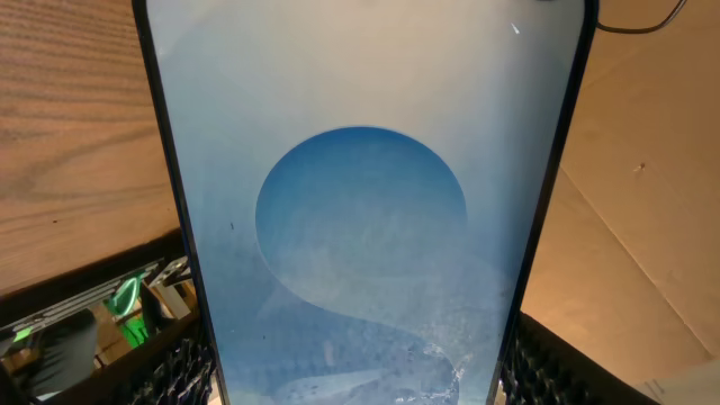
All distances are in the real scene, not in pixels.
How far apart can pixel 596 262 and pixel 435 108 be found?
0.895 metres

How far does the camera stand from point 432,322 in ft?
0.273

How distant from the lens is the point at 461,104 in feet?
0.213

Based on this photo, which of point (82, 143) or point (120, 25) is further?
point (82, 143)

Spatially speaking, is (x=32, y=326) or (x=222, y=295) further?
(x=32, y=326)

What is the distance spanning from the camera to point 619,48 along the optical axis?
2.307 ft

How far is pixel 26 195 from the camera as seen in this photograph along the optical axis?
0.618 ft

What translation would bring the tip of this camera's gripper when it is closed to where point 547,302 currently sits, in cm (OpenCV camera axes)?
(43.5, 19.9, 76.0)

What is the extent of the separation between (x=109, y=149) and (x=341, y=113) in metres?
0.194

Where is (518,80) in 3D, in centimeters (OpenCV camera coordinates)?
(2.7, -2.1, 6.3)

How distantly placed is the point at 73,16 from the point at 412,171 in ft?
0.441

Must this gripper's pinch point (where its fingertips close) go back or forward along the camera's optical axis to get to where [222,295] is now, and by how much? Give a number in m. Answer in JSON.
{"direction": "back", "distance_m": 0.017}

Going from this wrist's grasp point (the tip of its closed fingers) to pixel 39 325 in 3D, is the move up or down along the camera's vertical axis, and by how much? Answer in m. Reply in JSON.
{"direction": "down", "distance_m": 0.072}

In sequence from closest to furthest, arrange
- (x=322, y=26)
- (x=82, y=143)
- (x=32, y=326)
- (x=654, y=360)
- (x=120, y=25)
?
1. (x=322, y=26)
2. (x=120, y=25)
3. (x=82, y=143)
4. (x=32, y=326)
5. (x=654, y=360)

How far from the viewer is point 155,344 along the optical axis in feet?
0.235

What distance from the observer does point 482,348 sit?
3.41 inches

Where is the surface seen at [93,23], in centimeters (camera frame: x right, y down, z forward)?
(-9.7, -6.5, 13.1)

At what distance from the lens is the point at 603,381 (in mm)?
60

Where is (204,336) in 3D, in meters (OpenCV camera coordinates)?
(-0.037, 0.031, 0.085)

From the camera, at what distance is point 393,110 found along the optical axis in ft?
0.213

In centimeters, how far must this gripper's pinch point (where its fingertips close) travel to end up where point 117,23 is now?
14.3

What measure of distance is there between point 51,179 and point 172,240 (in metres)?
0.218

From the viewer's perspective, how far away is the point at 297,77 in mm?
62

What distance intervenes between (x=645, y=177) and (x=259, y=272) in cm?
87.8

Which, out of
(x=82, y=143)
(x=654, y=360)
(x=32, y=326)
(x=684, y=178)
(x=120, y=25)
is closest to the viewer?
(x=120, y=25)

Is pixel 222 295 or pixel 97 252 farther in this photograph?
pixel 97 252

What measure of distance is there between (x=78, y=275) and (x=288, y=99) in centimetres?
36.3
